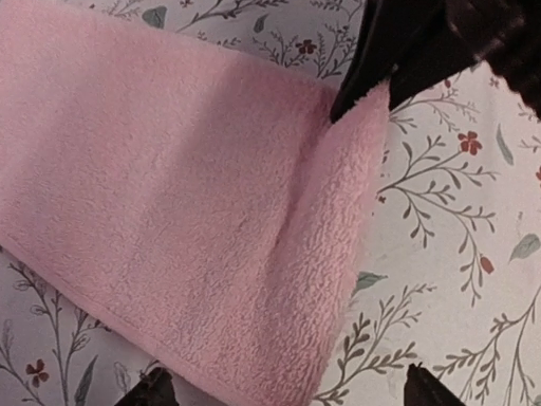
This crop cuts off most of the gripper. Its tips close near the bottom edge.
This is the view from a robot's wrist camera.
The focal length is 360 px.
**Does the pink towel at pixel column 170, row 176 appear on the right-hand side relative to the gripper?
a. No
b. Yes**
a

**According to the camera on the gripper, do we move up or down to point at the pink towel?
a. down
b. up**
b

**how far till the fingertips are even with the pink towel
a. 7.9 inches
b. 16.5 inches
c. 1.8 inches
d. 3.8 inches**
d

